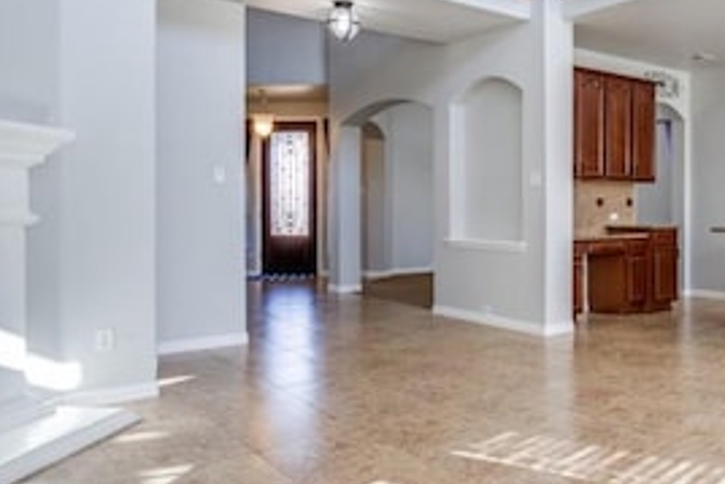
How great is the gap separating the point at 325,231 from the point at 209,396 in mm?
6975

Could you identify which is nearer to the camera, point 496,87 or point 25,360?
point 25,360

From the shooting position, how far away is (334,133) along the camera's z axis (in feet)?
30.8

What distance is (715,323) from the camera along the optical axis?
6.28 m

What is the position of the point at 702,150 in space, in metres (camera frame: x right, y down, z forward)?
(4.11, -1.11, 7.98)

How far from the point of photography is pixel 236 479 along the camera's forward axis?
10.6ft

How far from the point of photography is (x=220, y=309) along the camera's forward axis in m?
6.31

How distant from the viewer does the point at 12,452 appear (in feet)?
11.5

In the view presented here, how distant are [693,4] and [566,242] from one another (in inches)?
88.2

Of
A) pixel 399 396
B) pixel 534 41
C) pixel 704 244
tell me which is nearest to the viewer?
pixel 399 396

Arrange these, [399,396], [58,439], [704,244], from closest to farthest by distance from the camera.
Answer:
[58,439] → [399,396] → [704,244]

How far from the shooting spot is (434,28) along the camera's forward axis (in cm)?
657

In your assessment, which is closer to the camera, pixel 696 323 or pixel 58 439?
pixel 58 439

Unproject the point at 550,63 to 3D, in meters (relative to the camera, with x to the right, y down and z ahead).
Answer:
(1.65, -1.55, 5.97)

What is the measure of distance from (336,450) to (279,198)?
28.0 ft

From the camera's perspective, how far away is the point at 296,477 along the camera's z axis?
3.20 m

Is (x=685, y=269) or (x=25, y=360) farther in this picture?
(x=685, y=269)

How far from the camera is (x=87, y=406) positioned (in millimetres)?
4318

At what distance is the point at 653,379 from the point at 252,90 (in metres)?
7.55

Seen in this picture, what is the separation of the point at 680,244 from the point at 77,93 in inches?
257

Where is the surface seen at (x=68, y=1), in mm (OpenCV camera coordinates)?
(-1496, -1306, 4298)

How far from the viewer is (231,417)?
418cm

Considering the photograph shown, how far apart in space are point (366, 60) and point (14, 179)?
5.41 m
